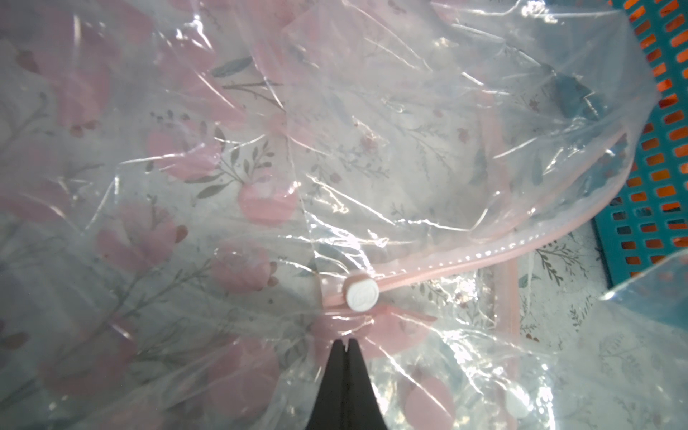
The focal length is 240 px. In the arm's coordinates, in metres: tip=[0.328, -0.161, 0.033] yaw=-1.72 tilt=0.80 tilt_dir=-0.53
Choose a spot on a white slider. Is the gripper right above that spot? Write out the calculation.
White slider: pixel (361, 292)
Spot straight below the gripper: (330, 341)
Gap right in the image ≈ 0.011 m
Gap up in the image ≈ 0.020 m
Image right, in the arm's axes = (cos(yaw), sin(yaw)) = (cos(-1.72), sin(-1.72)) = (-0.149, -0.989)
Image up, in the arm's axes = (-sin(yaw), cos(yaw)) = (0.989, -0.149)
Move = gap right × image right + gap up × image up = 0.011 × (-0.149, -0.989) + 0.020 × (0.989, -0.149) = (0.018, -0.014) m
Target = tip + move = (0.328, -0.161) + (0.018, -0.014) = (0.346, -0.175) m
Length of the move = √(0.018² + (-0.014)²) = 0.023 m
Lined up (within 0.02 m)? 0.023 ≥ 0.02, so no
